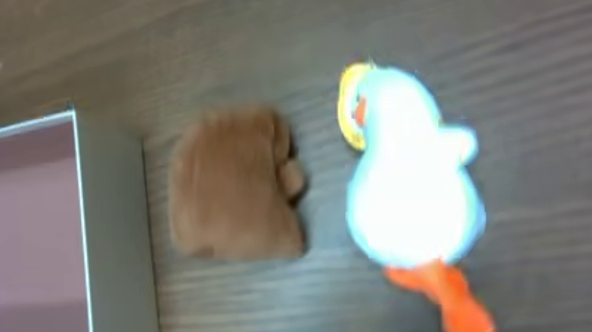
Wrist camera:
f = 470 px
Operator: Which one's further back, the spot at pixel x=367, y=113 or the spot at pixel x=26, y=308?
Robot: The spot at pixel x=26, y=308.
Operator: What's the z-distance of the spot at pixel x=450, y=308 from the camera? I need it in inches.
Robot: 11.0 inches.
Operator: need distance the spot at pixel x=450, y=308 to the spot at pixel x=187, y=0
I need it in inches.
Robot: 12.1 inches.
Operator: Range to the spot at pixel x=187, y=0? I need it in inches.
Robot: 15.5 inches.
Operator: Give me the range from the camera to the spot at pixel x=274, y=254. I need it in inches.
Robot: 12.1 inches.
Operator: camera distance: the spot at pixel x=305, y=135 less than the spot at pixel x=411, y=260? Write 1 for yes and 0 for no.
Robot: 0
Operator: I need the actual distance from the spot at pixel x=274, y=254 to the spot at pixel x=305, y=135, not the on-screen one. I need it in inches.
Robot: 3.8 inches.
